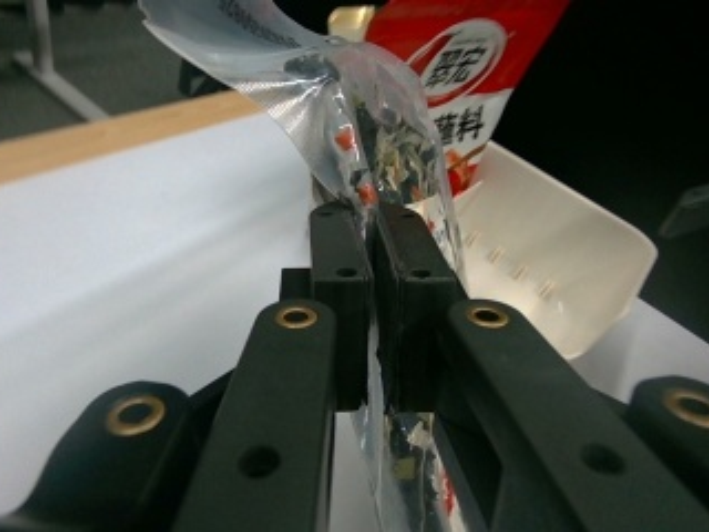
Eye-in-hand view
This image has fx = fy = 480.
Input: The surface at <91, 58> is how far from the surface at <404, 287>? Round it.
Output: 215 centimetres
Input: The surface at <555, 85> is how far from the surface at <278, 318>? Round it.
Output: 66 centimetres
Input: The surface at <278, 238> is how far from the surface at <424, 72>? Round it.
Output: 16 centimetres
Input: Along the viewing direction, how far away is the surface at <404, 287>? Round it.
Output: About 9 centimetres from the camera.
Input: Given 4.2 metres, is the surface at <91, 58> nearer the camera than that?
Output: Yes.
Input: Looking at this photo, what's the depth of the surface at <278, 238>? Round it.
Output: The depth is 38 centimetres.
